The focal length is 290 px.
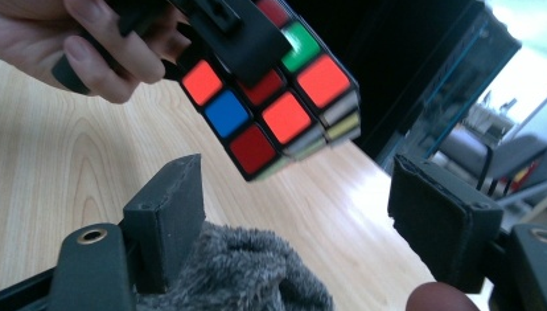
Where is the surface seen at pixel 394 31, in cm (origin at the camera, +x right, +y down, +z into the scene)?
(53.0, -54.4, 125.4)

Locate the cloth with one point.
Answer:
(237, 275)

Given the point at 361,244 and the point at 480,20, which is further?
the point at 480,20

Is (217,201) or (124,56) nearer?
(124,56)

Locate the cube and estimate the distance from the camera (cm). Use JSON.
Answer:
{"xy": [271, 97], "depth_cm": 11.5}

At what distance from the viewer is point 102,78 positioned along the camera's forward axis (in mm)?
166

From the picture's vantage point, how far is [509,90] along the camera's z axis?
3.63m

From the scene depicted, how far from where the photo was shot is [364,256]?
12.15 inches

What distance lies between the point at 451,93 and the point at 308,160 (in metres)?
1.63

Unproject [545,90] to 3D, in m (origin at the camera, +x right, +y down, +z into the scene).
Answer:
(3.293, -0.785, 3.474)

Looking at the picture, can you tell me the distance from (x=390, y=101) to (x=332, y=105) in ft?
4.45

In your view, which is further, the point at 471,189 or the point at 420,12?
the point at 420,12

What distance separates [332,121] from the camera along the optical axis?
119mm

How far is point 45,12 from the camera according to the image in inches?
6.48

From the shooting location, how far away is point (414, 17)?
3.942 ft

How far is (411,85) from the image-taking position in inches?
50.47

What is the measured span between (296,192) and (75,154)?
233 mm

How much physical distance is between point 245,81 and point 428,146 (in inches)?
77.40

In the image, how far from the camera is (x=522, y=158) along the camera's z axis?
8.653 feet
